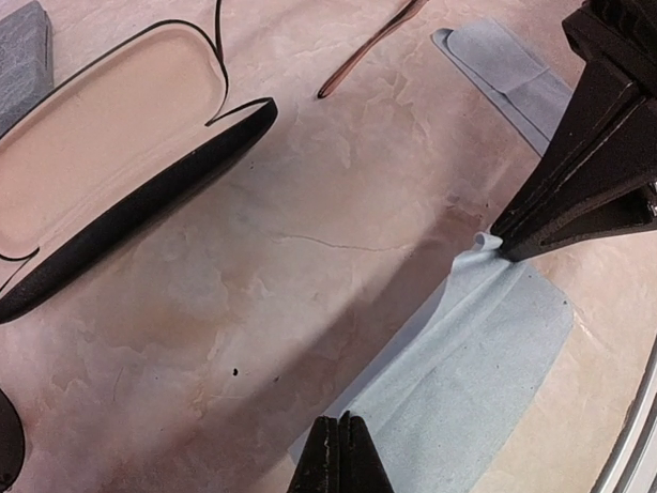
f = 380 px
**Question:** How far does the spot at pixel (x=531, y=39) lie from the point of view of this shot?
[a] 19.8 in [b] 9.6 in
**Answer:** b

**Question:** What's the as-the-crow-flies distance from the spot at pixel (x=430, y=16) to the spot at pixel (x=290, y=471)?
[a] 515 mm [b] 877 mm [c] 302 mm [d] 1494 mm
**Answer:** c

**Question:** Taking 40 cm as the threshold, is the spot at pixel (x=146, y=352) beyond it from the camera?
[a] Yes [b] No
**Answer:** b

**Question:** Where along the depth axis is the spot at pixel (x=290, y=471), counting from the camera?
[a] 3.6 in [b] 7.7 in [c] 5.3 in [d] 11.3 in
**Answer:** c

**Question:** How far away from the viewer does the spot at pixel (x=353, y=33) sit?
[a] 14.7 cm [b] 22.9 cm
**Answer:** b

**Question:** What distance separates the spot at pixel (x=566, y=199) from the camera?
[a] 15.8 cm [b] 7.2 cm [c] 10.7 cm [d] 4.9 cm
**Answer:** c

